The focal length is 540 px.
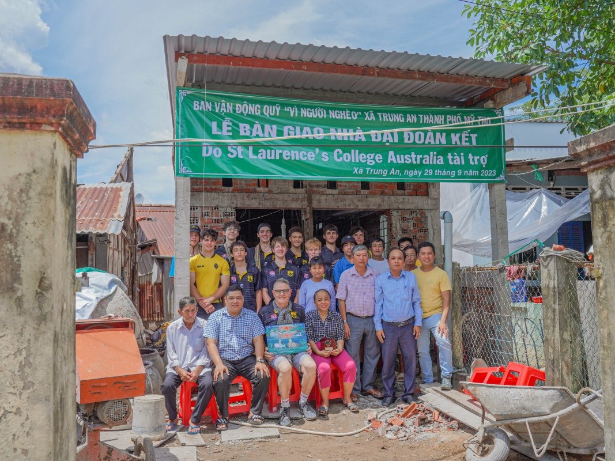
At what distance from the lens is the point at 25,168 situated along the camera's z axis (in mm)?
2446

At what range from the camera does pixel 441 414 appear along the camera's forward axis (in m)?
5.65

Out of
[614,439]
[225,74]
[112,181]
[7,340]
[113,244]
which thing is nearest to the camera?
[7,340]

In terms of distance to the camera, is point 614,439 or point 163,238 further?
point 163,238

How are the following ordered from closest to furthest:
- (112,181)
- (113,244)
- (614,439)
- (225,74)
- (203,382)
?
(614,439) → (203,382) → (225,74) → (113,244) → (112,181)

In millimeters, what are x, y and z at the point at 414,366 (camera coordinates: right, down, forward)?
(1250, 1582, 6213)

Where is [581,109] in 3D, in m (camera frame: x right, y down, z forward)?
(4.52, -2.00, 8.72)

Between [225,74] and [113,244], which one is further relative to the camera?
[113,244]

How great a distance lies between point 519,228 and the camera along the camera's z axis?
10903mm

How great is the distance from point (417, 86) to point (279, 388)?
4514mm

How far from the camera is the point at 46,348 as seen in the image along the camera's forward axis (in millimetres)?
2423

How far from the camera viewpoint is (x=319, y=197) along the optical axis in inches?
328

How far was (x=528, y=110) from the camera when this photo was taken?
13717 millimetres

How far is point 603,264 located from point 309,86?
5215 millimetres

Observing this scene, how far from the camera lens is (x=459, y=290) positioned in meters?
6.49

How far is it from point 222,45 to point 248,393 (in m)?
3.86

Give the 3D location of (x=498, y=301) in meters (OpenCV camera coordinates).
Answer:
(2.12, 0.78, 5.87)

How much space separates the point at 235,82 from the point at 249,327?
338 cm

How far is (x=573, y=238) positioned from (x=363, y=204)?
296 inches

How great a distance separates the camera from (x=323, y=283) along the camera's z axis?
6521mm

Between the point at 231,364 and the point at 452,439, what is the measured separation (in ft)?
7.85

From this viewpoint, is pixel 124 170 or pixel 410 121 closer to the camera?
pixel 410 121

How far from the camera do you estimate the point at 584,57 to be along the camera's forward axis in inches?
329
